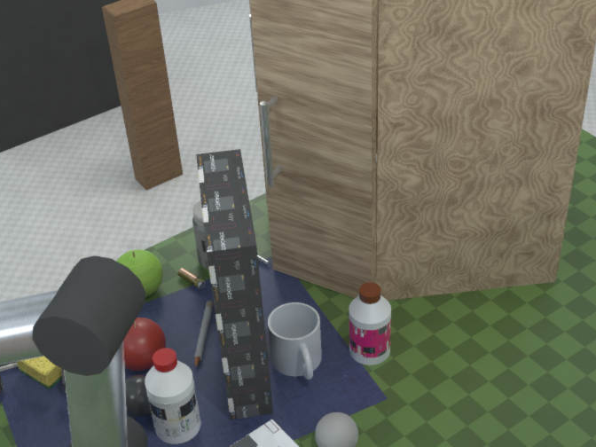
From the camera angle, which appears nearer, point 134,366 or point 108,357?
point 108,357

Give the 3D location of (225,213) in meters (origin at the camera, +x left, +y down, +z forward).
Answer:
(0.088, -0.012, 1.186)

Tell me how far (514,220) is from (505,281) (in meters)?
0.12

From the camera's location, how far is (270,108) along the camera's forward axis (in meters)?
1.35

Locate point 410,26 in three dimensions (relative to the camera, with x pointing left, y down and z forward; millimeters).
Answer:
(-138, -244, 1195)

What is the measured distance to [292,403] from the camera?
1348 millimetres

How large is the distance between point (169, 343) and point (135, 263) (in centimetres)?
13.5

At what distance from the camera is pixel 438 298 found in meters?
1.49

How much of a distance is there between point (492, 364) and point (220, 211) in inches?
18.68

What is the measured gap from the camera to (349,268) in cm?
146.3

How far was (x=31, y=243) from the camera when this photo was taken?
2.82 m

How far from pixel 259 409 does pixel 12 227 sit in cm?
175.5

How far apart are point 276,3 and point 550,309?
62.3 cm

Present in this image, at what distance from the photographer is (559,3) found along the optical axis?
1.20 meters

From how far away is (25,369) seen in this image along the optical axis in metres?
1.40

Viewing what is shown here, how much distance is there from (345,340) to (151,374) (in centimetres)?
31.7

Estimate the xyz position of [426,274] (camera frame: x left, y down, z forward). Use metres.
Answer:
(-0.194, 0.077, 1.468)

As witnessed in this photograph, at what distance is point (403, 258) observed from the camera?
1.44 m

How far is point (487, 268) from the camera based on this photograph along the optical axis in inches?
58.00
